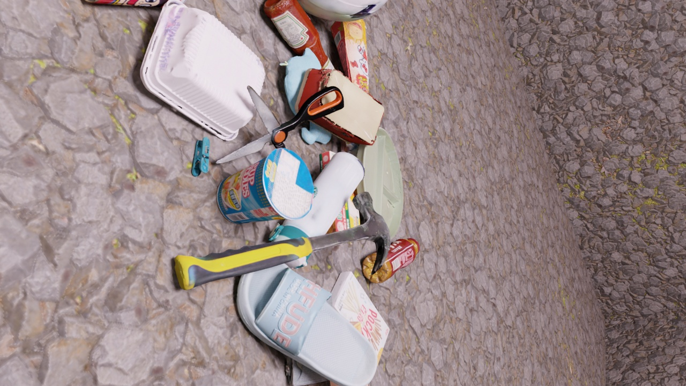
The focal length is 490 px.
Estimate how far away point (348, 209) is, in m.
0.897
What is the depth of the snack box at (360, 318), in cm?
87.3
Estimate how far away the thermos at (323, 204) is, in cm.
79.3
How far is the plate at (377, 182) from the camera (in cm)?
100.6
